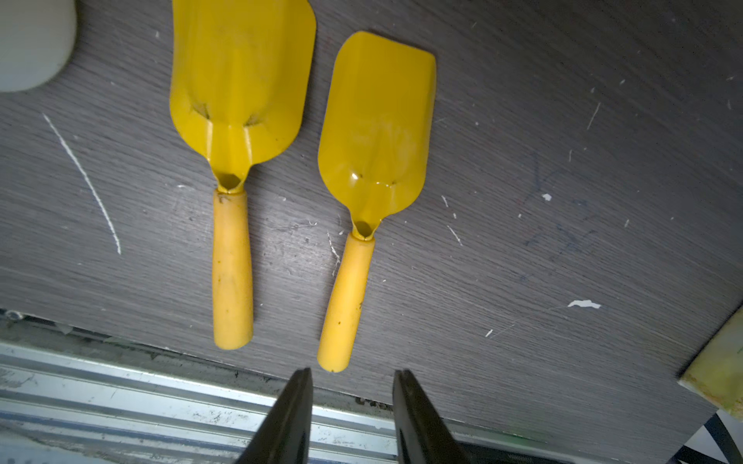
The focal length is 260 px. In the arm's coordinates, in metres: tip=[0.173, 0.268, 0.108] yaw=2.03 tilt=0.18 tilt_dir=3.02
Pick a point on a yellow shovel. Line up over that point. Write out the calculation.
Yellow shovel: pixel (372, 158)
Going straight down, the gripper lands at: (351, 287)
Error right in the image: about 0.011 m
Error up in the image: about 0.070 m
Image right, in the arm's axes = (cos(yaw), sin(yaw)) = (cos(2.03), sin(2.03)) = (-0.443, 0.896)
Image up, in the arm's axes = (-sin(yaw), cos(yaw)) = (-0.896, -0.443)
Move = error right * image right + error up * image up = 0.011 * (-0.443, 0.896) + 0.070 * (-0.896, -0.443) = (-0.068, -0.021) m
Target = tip + move = (0.173, 0.268) + (-0.068, -0.021) = (0.105, 0.247) m
Distance to move = sqrt((-0.068)^2 + (-0.021)^2) = 0.071 m
Lined up already (within 0.02 m)? 0.071 >= 0.02, so no
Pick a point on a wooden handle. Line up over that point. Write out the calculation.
Wooden handle: pixel (230, 268)
Going straight down, the gripper lands at: (351, 287)
Error right in the image: about -0.068 m
Error up in the image: about 0.015 m
Image right, in the arm's axes = (cos(yaw), sin(yaw)) = (cos(2.03), sin(2.03)) = (-0.443, 0.896)
Image up, in the arm's axes = (-sin(yaw), cos(yaw)) = (-0.896, -0.443)
Move = error right * image right + error up * image up = -0.068 * (-0.443, 0.896) + 0.015 * (-0.896, -0.443) = (0.017, -0.068) m
Target = tip + move = (0.173, 0.268) + (0.017, -0.068) = (0.190, 0.200) m
Distance to move = sqrt(0.017^2 + (-0.068)^2) = 0.070 m
Lined up already (within 0.02 m)? 0.070 >= 0.02, so no
